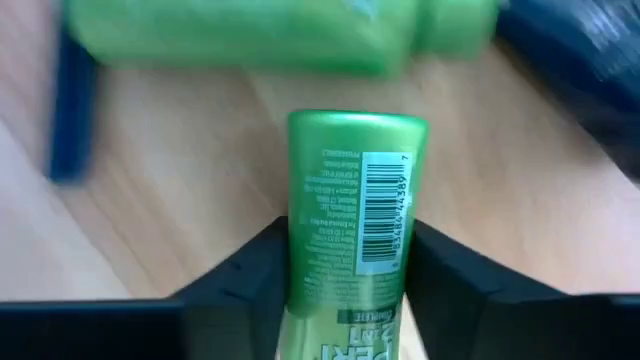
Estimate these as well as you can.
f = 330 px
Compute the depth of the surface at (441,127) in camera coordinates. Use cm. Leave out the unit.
9.9

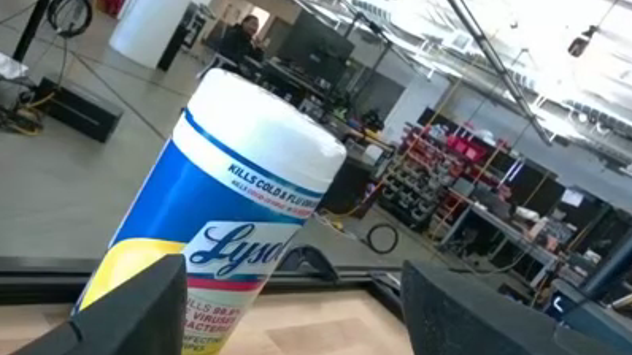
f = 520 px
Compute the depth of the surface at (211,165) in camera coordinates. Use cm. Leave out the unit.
28.2

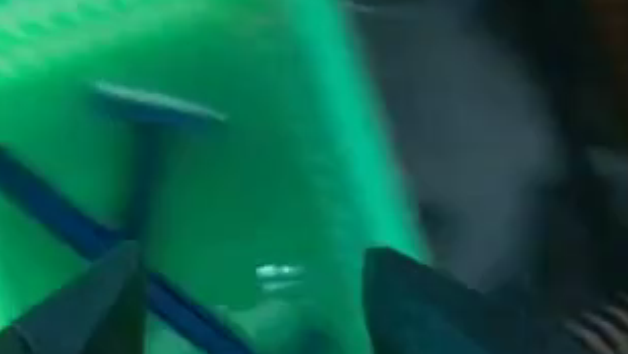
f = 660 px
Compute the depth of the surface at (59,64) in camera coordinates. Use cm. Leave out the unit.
17.7

